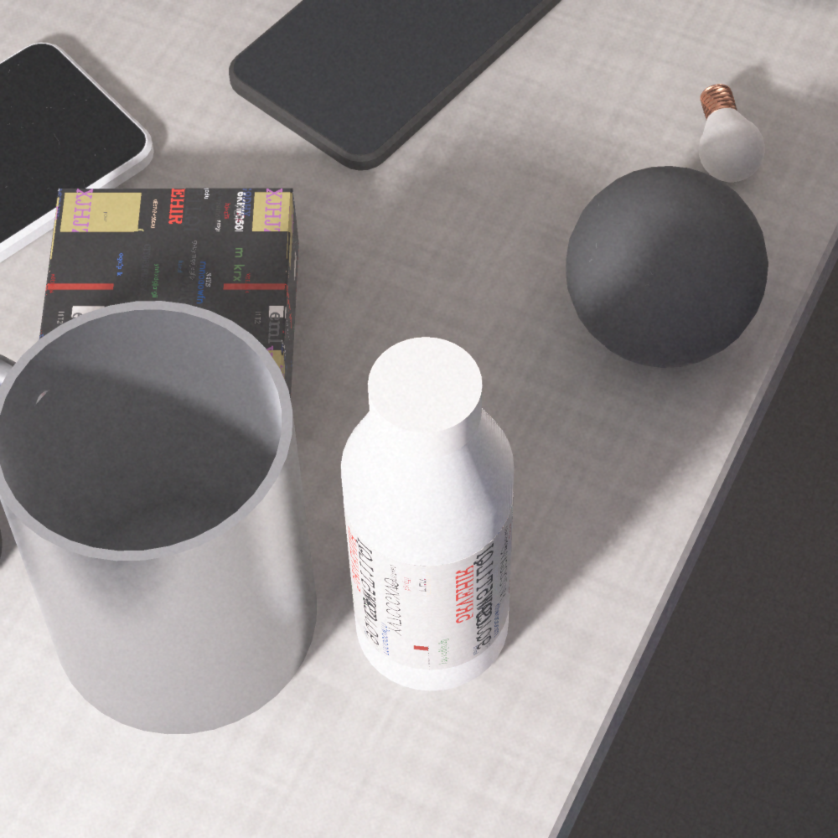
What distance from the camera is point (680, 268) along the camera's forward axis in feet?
2.21

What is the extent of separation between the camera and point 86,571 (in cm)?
57.2

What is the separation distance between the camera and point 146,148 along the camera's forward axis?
30.41 inches

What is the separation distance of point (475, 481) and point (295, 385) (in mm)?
161

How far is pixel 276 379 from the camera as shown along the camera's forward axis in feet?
1.95

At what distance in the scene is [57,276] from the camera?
71.1cm

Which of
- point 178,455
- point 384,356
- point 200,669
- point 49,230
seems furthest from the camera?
point 49,230

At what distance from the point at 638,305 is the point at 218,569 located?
0.583 feet

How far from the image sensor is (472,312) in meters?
0.74

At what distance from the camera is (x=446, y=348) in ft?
1.86

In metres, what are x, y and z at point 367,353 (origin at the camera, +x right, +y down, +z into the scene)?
(-0.018, -0.023, 0.732)

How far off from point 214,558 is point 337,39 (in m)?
0.29

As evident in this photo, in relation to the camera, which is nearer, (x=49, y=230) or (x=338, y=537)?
(x=338, y=537)

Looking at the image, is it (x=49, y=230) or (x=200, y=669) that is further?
(x=49, y=230)

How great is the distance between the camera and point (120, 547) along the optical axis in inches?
27.11

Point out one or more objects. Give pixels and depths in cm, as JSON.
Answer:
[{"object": "bulb", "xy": [728, 137], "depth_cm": 75.1}, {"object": "ball", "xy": [666, 266], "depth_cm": 67.5}]

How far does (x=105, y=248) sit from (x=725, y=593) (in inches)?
34.73

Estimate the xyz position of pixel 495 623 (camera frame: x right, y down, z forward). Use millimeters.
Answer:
(23, 62, 647)
